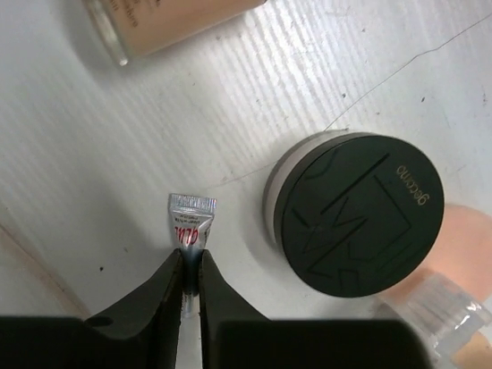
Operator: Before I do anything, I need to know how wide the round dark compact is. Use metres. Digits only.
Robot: 0.06
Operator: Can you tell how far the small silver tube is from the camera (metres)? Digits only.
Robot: 0.14
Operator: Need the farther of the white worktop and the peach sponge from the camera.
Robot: peach sponge
